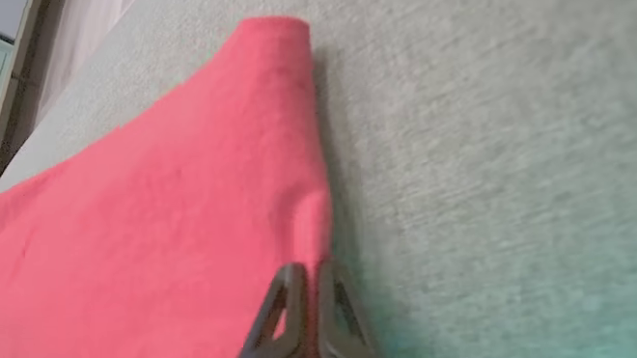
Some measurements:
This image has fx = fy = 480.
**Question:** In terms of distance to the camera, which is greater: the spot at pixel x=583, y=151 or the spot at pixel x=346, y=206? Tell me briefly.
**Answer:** The spot at pixel x=346, y=206 is the more distant one.

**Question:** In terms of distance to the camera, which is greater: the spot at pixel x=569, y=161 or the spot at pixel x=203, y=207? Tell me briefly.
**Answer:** The spot at pixel x=203, y=207 is the more distant one.

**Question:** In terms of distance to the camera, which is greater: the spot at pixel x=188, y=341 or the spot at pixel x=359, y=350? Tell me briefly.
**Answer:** The spot at pixel x=188, y=341 is the more distant one.

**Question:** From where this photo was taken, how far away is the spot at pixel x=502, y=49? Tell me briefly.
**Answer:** It's 10.3 cm away.

